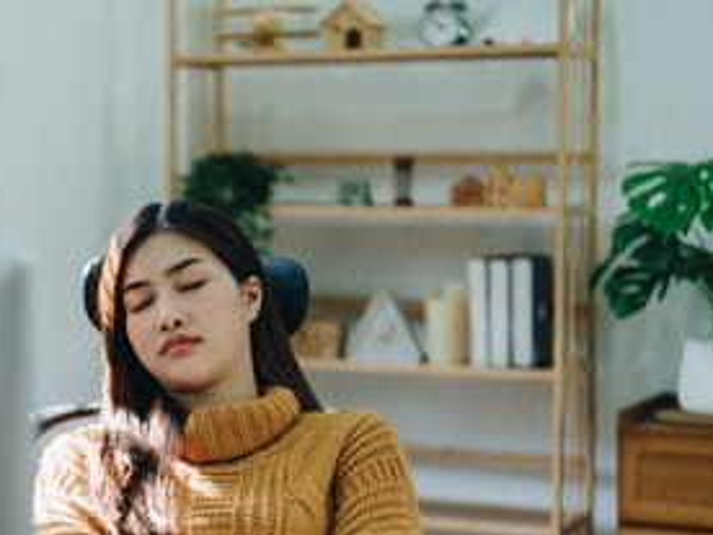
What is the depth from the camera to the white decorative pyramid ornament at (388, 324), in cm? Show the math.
Edge pixels: (345, 354), (422, 354)
Real size across the view ≈ 17.3 cm
Apparent size = 422 - 345 = 77 px
Focal length ≈ 1880 px
Distance = focal length × real size / apparent size = 1880 × 17.3 / 77 = 422.4 cm
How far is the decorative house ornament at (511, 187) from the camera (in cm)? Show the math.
Edge pixels: (484, 187), (546, 187)
Real size across the view ≈ 13.4 cm
Apparent size = 546 - 484 = 62 px
Distance = focal length × real size / apparent size = 1880 × 13.4 / 62 = 406.3 cm
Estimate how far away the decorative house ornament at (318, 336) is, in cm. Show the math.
Edge pixels: (292, 339), (343, 339)
Real size across the view ≈ 11.5 cm
Apparent size = 343 - 292 = 51 px
Distance = focal length × real size / apparent size = 1880 × 11.5 / 51 = 423.9 cm
